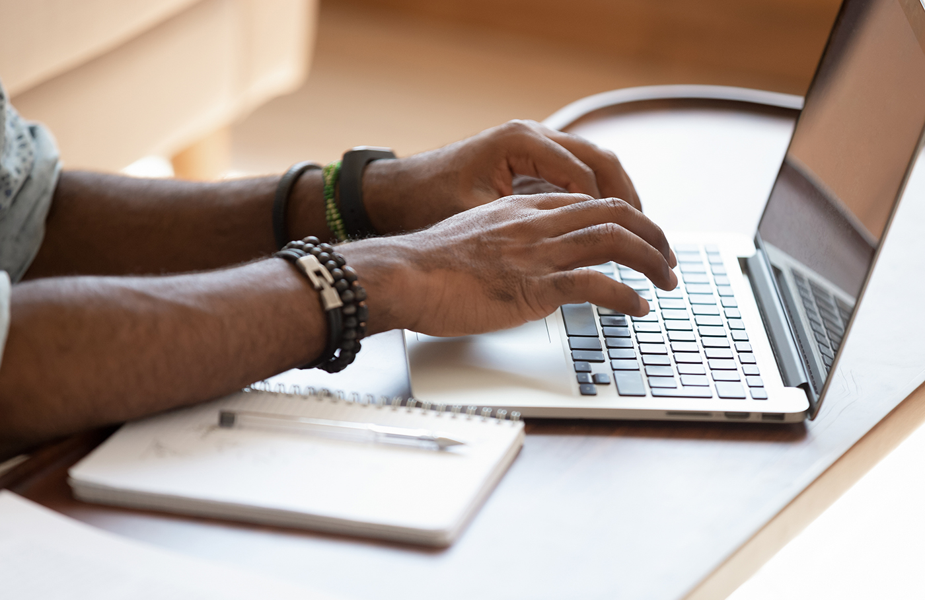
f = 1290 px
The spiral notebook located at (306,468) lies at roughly 23 inches from the camera.
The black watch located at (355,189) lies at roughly 32 inches from the camera.
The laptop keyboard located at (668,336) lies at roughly 28 inches from the camera.
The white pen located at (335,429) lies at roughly 24 inches from the camera.
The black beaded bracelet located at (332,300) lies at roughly 25 inches from the camera.
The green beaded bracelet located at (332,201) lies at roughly 32 inches from the camera.
